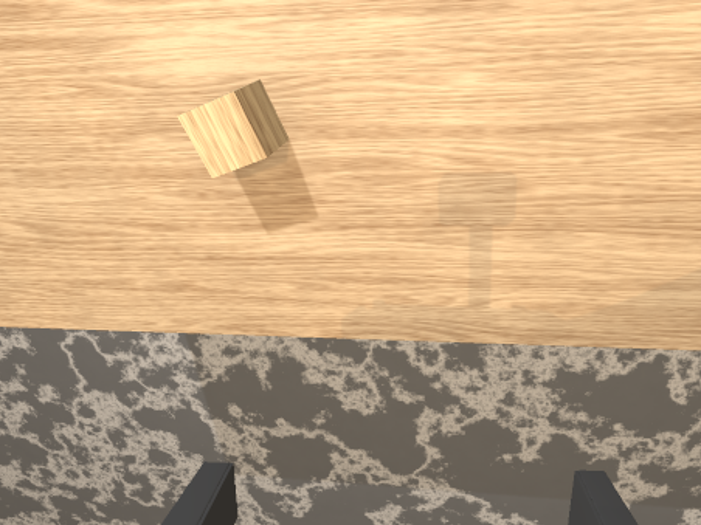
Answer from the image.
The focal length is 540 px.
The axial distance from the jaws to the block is 0.249 meters.
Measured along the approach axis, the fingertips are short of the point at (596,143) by 0.266 meters.
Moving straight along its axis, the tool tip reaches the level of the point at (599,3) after 0.248 meters.
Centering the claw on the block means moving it 0.117 meters to the left and 0.092 meters up.
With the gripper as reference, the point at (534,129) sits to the right.
